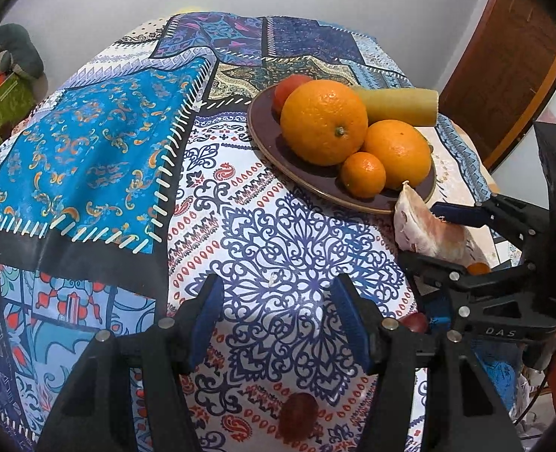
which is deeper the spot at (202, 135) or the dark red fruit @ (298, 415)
the spot at (202, 135)
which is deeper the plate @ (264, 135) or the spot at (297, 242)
the plate @ (264, 135)
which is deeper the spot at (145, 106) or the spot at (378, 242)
the spot at (145, 106)
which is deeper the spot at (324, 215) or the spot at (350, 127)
the spot at (324, 215)
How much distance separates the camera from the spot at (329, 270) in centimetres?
roughly 14.3cm
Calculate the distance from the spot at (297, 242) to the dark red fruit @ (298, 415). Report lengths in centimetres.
roughly 10.5cm
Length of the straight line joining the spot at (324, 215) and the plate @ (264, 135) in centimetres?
roughly 7.9cm
